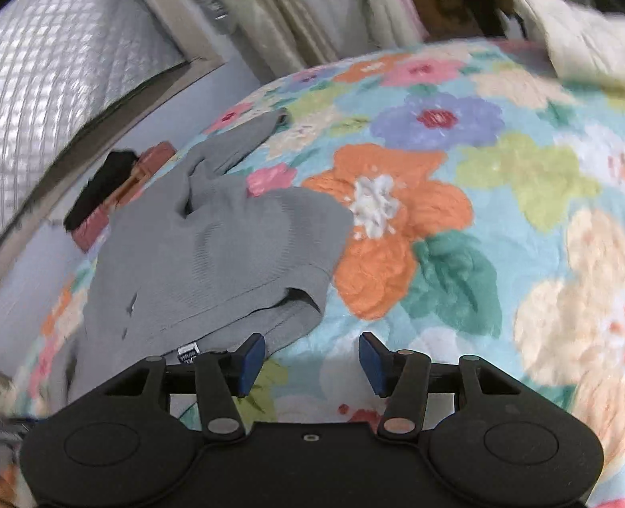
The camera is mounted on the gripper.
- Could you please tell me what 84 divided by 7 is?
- It is 12.
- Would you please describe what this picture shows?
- A crumpled grey knit garment lies on a colourful floral bedcover, with a black gripper with blue-tipped fingers in the foreground and a quilted silvery panel at the upper left.
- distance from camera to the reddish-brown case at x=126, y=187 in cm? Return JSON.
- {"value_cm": 75.3}
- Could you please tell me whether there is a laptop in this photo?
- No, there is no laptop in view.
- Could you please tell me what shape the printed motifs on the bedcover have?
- They are shaped like flowers with rounded petals, along with some leaves.
